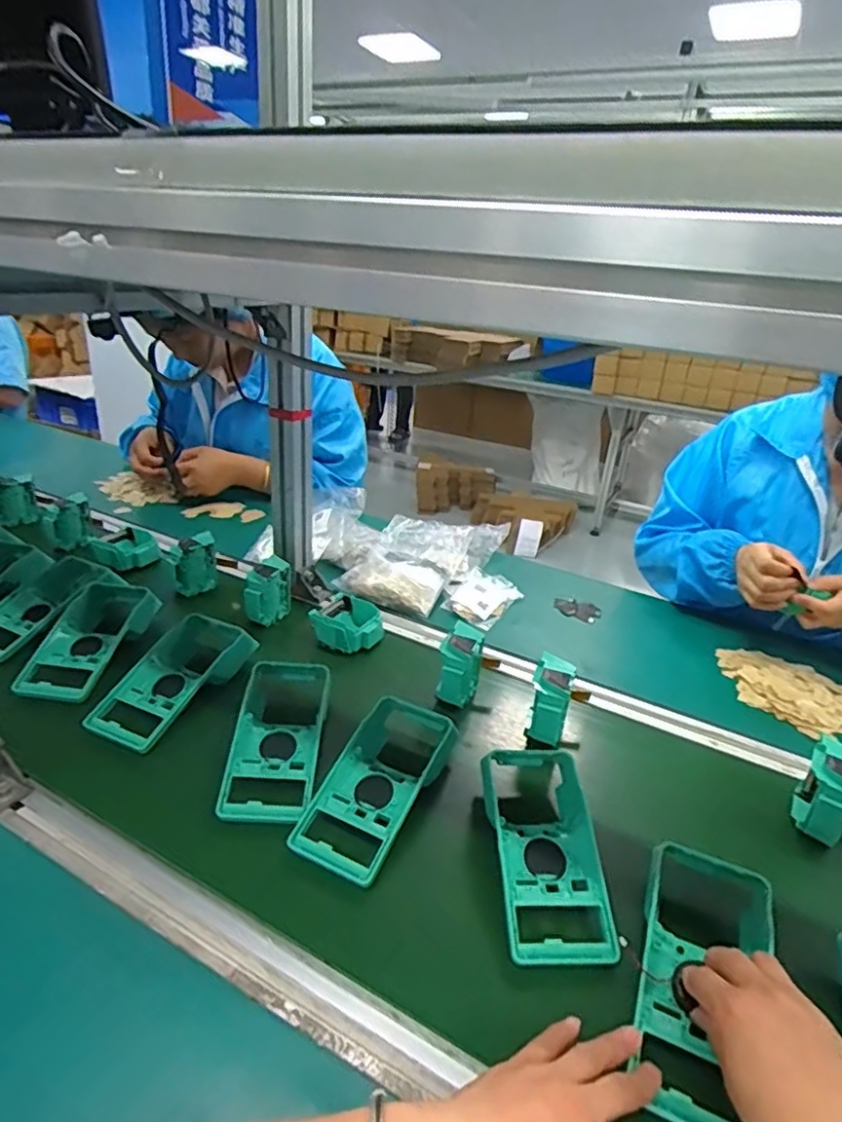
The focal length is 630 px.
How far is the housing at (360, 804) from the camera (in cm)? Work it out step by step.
Endpoints: (424, 708), (324, 870)
True span ≈ 17.5 cm
Apparent span = √((424 − 324)² + (870 − 708)²) = 190 px
Depth = focal length × true span / apparent span = 630 × 17.5 / 190 = 58.0 cm
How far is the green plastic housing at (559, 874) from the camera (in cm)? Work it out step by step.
Endpoints: (530, 750), (568, 966)
True span ≈ 18.3 cm
Apparent span = √((568 − 530)² + (966 − 750)²) = 219 px
Depth = focal length × true span / apparent span = 630 × 18.3 / 219 = 52.6 cm
